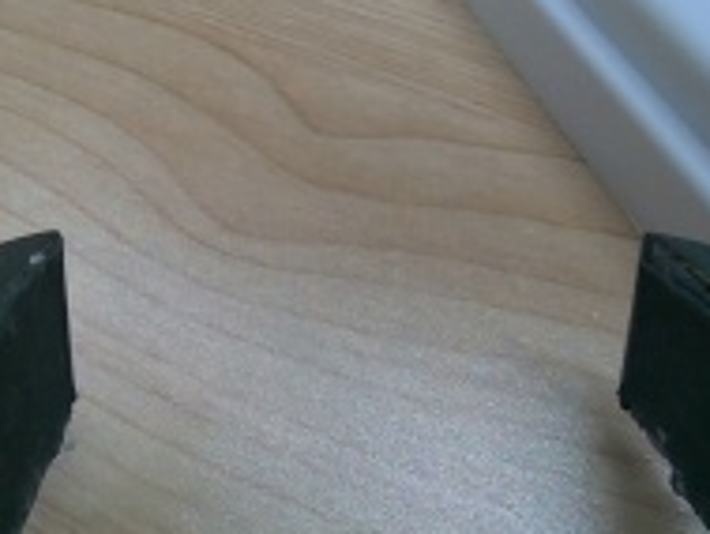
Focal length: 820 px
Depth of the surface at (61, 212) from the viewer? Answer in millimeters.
Approximately 139 millimeters.
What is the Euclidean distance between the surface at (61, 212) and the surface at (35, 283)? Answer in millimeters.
They're about 62 millimeters apart.
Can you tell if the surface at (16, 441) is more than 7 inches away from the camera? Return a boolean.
False
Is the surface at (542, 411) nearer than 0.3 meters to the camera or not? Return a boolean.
True
